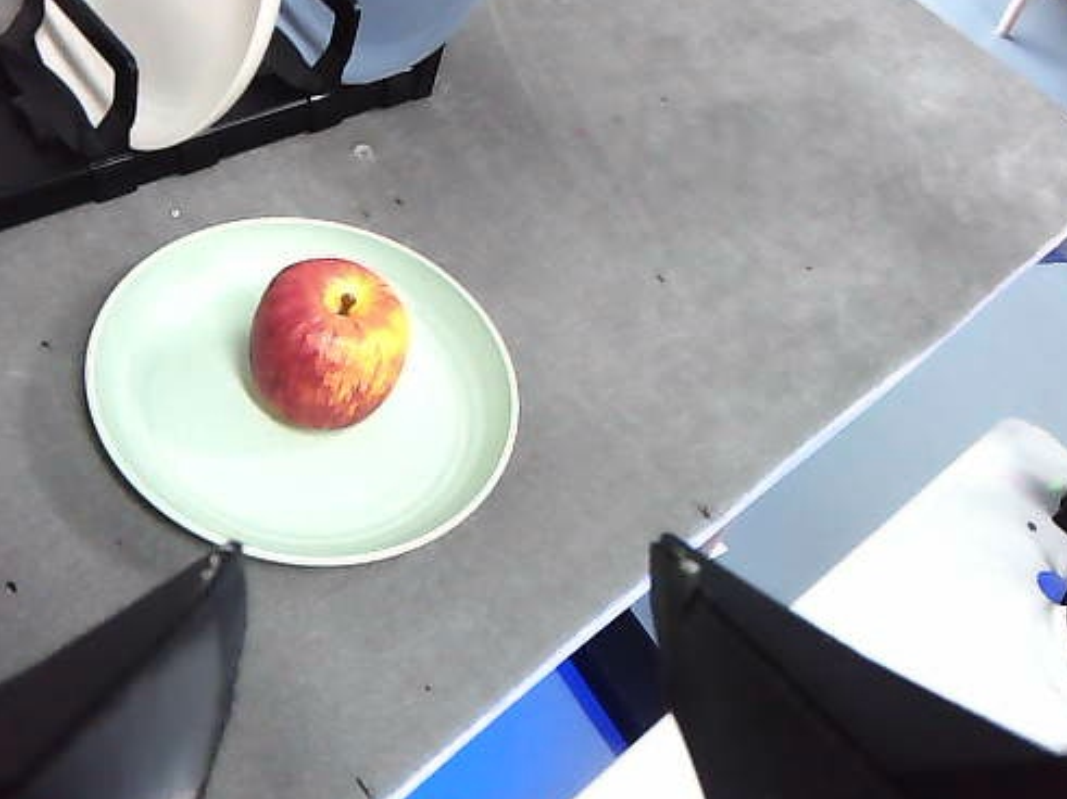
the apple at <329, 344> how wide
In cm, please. Around 7.3 centimeters.
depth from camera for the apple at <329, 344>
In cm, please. Around 42.3 centimeters.
